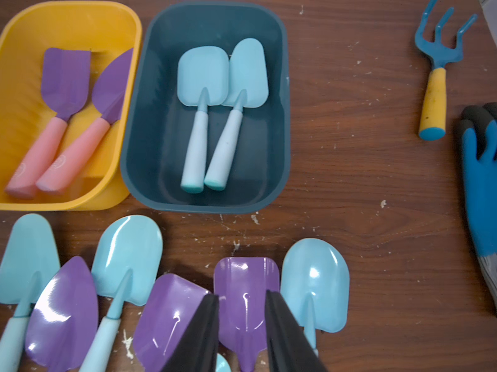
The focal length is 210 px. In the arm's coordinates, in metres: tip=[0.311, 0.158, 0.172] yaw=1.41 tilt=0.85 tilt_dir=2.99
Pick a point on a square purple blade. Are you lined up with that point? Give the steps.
Square purple blade: pixel (244, 280)
Where the gripper would land if lowered straight down: (238, 290)
Gap right in the picture ~ 0.007 m
Gap up in the picture ~ 0.009 m
Picture right, in the arm's axes = (cos(yaw), sin(yaw)) = (cos(1.41), sin(1.41)) = (0.160, 0.987)
Picture up, in the arm's axes = (-sin(yaw), cos(yaw)) = (-0.987, 0.160)
Move = gap right * picture right + gap up * picture up = 0.007 * (0.160, 0.987) + 0.009 * (-0.987, 0.160) = (-0.008, 0.008) m
Goal = tip + move = (0.311, 0.158) + (-0.008, 0.008) = (0.303, 0.166) m
Distance to move = sqrt((-0.008)**2 + 0.008**2) = 0.011 m
Lined up (within 0.02 m)? 0.011 < 0.02, so yes
